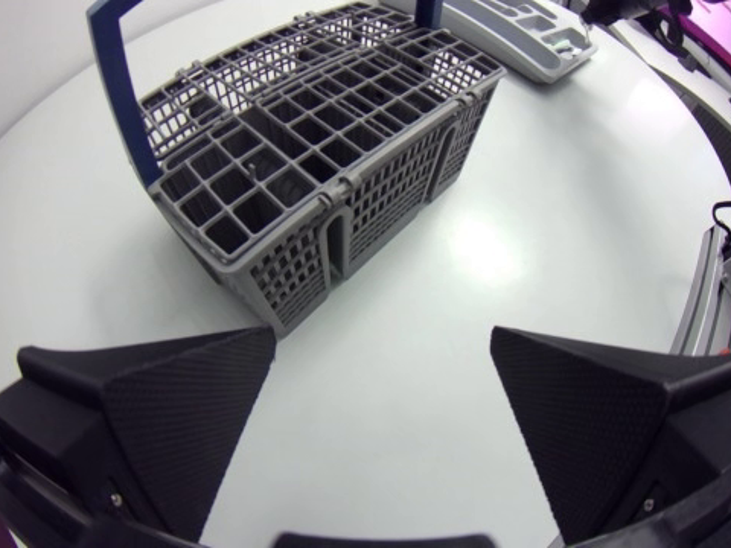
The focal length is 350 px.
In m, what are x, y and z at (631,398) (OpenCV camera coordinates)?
(0.046, 0.023, 0.044)

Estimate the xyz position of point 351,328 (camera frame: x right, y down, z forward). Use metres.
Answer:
(-0.010, 0.037, 0.237)

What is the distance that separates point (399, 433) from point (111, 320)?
0.775 ft

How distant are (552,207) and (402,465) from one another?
0.260 meters

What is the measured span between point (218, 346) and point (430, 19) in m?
0.248

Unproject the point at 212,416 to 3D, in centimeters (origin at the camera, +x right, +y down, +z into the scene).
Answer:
(-3.6, 3.4, 7.1)

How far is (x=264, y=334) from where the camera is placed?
10.1cm

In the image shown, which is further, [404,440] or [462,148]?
[462,148]

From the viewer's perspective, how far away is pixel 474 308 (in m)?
0.247

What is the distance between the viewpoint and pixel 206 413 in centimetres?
6.8

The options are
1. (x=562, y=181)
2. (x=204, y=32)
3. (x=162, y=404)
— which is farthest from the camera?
(x=204, y=32)

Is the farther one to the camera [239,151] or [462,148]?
[462,148]

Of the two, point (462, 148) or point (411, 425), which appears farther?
point (462, 148)

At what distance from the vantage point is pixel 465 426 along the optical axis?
21.1 cm

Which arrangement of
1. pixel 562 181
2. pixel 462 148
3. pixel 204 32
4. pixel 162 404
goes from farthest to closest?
1. pixel 204 32
2. pixel 562 181
3. pixel 462 148
4. pixel 162 404

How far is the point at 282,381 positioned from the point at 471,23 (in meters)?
0.492

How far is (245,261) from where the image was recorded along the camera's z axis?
12.4 centimetres

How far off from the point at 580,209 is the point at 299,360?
0.972ft

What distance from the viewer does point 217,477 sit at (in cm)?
7.1

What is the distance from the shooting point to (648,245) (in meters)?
0.283

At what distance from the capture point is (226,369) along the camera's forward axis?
0.257 ft

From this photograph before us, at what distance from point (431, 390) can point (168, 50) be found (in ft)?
1.880

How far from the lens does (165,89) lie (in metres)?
0.167
